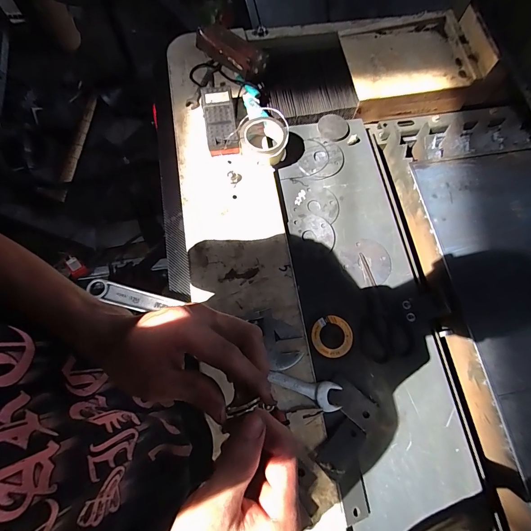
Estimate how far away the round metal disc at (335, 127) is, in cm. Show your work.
Edge pixels: (317, 127), (349, 127)
Physical size ≈ 8.0 cm
Size in pixels = 349 - 317 = 32 px
Focal length ≈ 320 px
Depth = focal length * physical size / size in pixels = 320 * 8.0 / 32 = 80.0 cm
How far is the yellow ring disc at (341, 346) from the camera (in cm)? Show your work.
Edge pixels: (332, 314), (332, 358)
Physical size ≈ 8.8 cm
Size in pixels = 358 - 314 = 44 px
Depth = focal length * physical size / size in pixels = 320 * 8.8 / 44 = 64.0 cm
